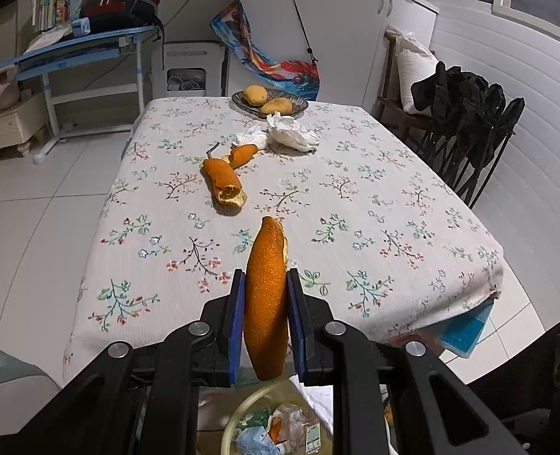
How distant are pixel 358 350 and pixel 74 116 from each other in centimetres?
182.9

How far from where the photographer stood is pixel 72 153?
101.6 centimetres

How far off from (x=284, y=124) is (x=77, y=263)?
73.2cm

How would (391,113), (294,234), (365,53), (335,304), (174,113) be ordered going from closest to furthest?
(335,304) < (294,234) < (174,113) < (365,53) < (391,113)

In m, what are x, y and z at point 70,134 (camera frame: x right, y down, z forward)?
(-1.190, -0.515, 1.100)

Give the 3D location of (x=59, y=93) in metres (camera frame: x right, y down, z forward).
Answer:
(-1.257, -0.753, 0.975)

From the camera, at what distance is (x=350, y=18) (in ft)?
3.323

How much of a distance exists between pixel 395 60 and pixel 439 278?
1443mm

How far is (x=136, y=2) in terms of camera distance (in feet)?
2.072

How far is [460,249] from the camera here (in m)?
0.270

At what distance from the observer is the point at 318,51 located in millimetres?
1124

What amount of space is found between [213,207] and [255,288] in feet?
0.561

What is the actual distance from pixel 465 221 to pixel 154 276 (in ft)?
1.272

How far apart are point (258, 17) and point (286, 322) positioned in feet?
4.298

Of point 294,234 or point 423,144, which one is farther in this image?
point 423,144

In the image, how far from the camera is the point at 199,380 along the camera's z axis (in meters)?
0.065

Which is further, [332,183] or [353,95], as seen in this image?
[353,95]

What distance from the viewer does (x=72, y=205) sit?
0.785 m

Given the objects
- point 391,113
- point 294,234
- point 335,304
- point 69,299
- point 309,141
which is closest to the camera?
point 335,304

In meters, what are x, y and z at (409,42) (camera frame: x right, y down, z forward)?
(0.729, -0.978, 1.052)

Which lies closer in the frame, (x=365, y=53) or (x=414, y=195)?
(x=414, y=195)

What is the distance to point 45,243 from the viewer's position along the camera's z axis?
0.643m

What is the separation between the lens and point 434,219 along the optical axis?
0.310 m
